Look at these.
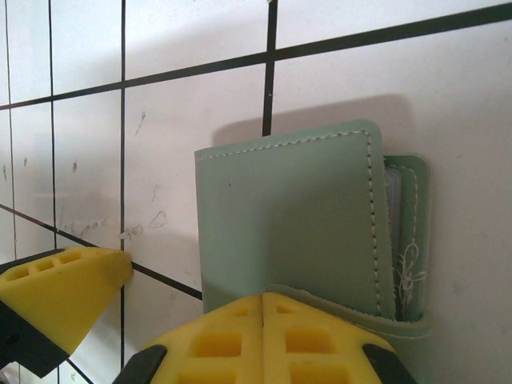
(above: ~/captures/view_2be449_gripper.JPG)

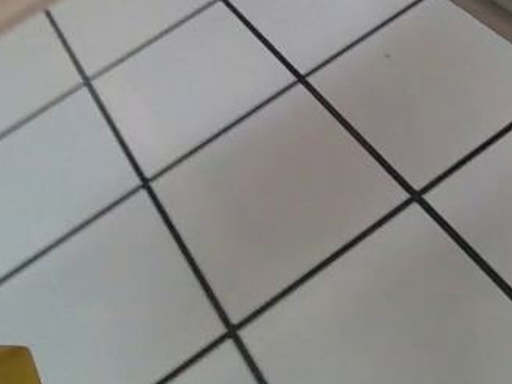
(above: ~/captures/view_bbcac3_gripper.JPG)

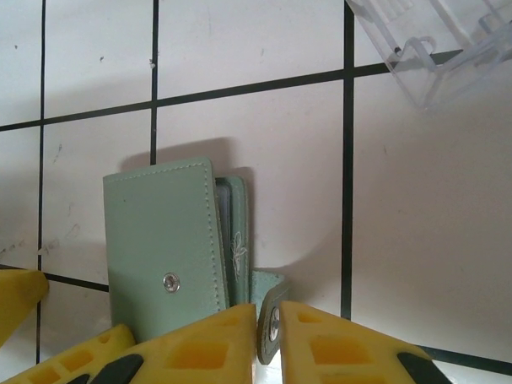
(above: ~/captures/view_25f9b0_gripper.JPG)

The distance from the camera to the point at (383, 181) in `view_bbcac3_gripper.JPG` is 28.4 centimeters.
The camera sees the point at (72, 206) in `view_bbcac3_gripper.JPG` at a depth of 33.9 centimeters.
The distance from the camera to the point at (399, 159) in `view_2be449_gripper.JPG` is 8.7 centimeters.
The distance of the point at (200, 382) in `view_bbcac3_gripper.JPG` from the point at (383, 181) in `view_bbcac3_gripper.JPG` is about 11.9 centimeters.
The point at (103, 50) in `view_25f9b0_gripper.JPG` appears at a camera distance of 19.3 centimeters.
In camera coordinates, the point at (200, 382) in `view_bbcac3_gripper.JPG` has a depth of 26.2 centimeters.
